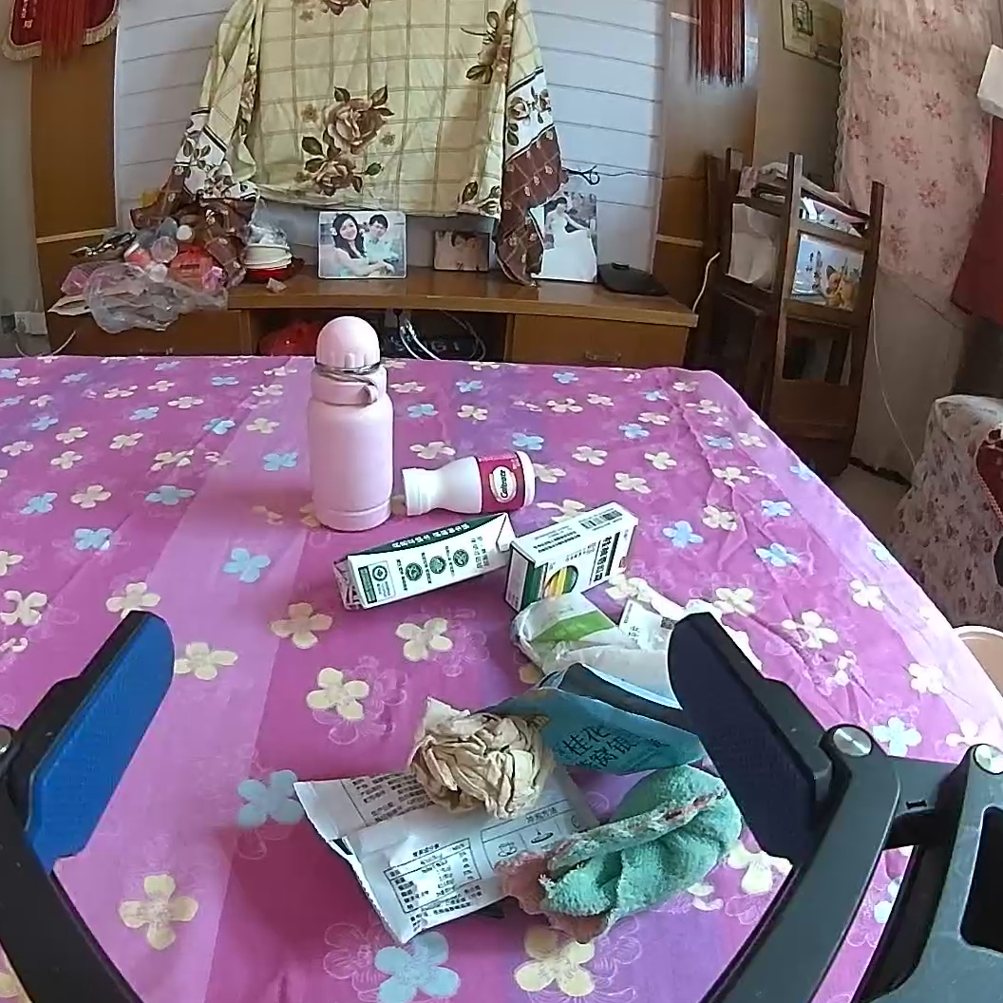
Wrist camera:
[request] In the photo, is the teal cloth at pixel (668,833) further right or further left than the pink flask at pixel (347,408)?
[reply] right
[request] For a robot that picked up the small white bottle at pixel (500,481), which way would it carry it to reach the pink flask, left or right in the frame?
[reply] left
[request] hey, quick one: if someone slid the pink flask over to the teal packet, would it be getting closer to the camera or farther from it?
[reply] closer
